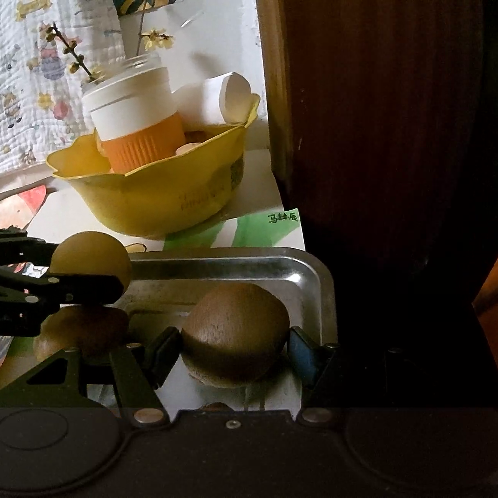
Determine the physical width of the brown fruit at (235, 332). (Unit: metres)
0.047 metres
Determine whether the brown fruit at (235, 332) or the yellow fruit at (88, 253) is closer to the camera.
The brown fruit
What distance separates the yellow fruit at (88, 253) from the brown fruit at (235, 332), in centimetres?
11.0 centimetres
